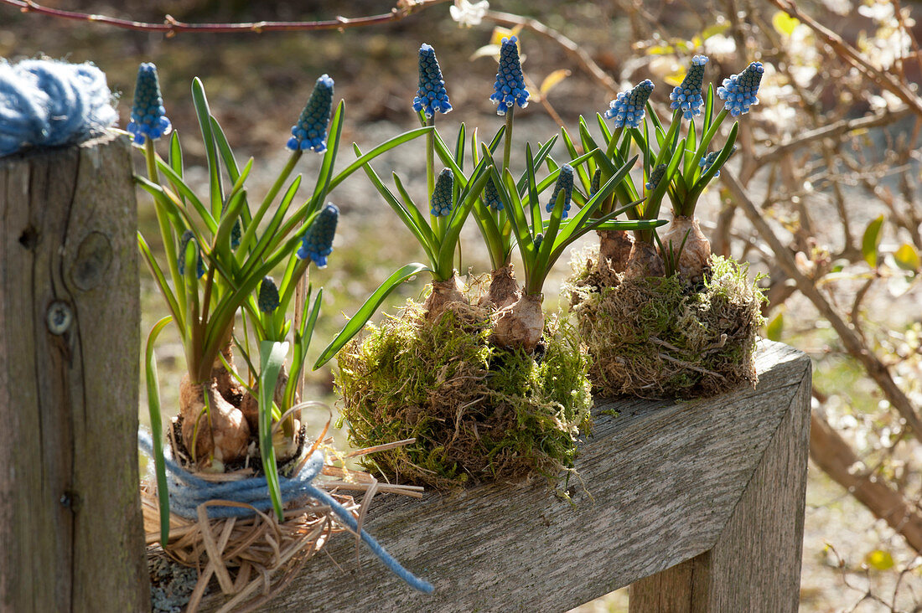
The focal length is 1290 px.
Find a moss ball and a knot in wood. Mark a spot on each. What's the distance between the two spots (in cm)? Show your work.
Moss ball: at (463, 399), depth ≈ 66.7 cm
Knot in wood: at (91, 261), depth ≈ 54.8 cm
Offset in the image plane ≈ 17.2 cm
Depth offset = 66.7 − 54.8 = 11.9 cm
Total distance = √(offset in the image plane² + depth offset²) = √(17.2² + 11.9²) = 20.9 cm
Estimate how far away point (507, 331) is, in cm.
68.3
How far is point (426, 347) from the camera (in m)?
0.67
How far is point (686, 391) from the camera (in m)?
0.77
